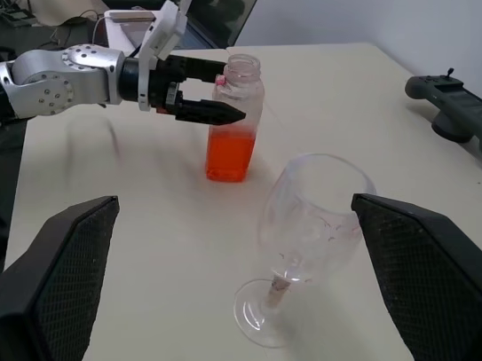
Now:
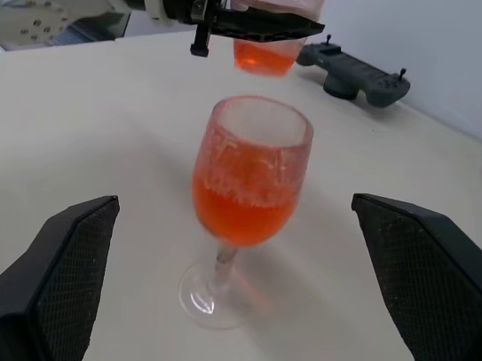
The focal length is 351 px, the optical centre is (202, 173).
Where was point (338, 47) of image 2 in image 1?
[460, 83]
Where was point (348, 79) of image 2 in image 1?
[461, 121]
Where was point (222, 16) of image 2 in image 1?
moved
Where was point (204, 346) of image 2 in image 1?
[245, 356]
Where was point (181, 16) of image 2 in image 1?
moved
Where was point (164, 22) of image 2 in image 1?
moved
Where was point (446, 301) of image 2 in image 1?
on the gripper
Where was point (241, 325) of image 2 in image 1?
[283, 348]
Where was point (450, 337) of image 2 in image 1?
on the gripper
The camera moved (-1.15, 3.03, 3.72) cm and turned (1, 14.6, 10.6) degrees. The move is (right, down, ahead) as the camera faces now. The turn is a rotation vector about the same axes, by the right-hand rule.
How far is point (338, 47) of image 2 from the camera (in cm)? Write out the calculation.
Same point in image 1: (460, 83)
Lens distortion: small
Without the rotation = (460, 83) rotated by (-1, -14.6, -10.6) degrees = (325, 68)
Parallax in y = 68 - 47 = 21 px
Pixels from centre = 68 - 173 = -105 px
Depth = (focal length * move down - pixels from centre * move ahead) / parallax = (351 * 3.03 - (-105) * 3.72) / 21 = (1063.53 - (-390.6)) / 21 = 1454.13 / 21 = 69.2 cm
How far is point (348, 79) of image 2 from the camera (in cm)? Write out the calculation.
Same point in image 1: (461, 121)
Lens distortion: small
Without the rotation = (461, 121) rotated by (-1, -14.6, -10.6) degrees = (331, 101)
Parallax in y = 101 - 79 = 22 px
Pixels from centre = 101 - 173 = -72 px
Depth = (focal length * move down - pixels from centre * move ahead) / parallax = (351 * 3.03 - (-72) * 3.72) / 22 = (1063.53 - (-267.84)) / 22 = 1331.37 / 22 = 60.5 cm
